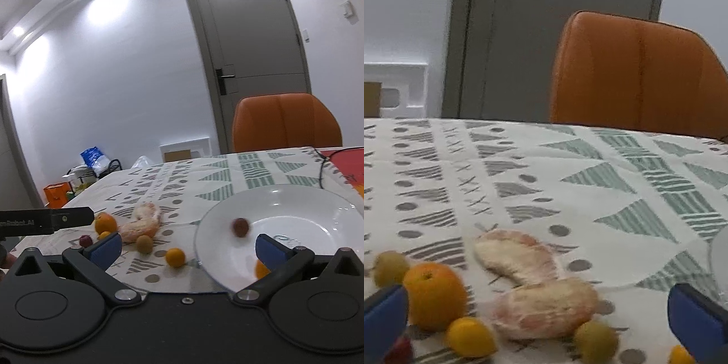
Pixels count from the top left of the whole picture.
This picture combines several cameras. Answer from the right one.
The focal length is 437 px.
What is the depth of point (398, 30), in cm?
155.1
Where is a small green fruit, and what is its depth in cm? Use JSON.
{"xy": [596, 341], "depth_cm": 23.7}
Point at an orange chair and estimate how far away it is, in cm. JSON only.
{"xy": [644, 75], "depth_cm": 90.0}
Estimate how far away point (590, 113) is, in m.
0.81
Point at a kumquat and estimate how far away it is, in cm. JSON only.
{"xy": [471, 337], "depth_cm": 22.7}
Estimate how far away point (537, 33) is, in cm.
169.2
